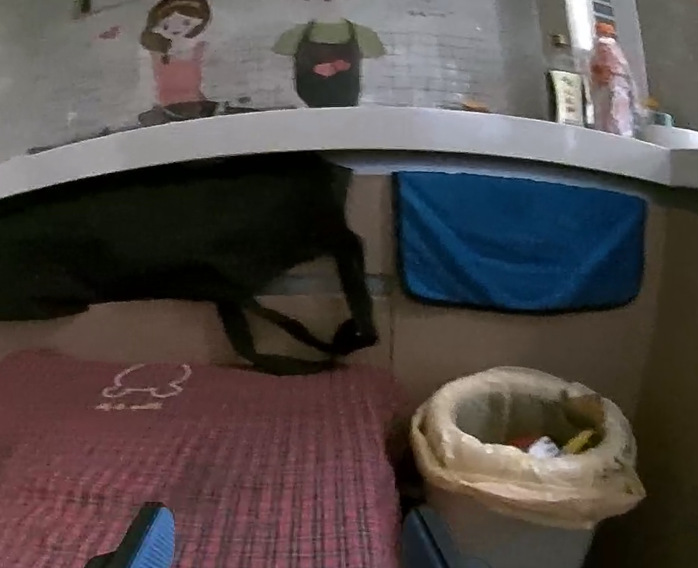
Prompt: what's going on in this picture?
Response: it shows a light counter ledge with a black cloth item and a blue cloth hanging below it, a red plaid fabric surface, and a lined trash bin, with cartoon figures on the wall behind.

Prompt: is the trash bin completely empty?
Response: no, there are a few bits of trash inside it.

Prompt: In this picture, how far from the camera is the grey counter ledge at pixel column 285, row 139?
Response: 22 inches

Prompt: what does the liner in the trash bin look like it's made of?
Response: thin plastic

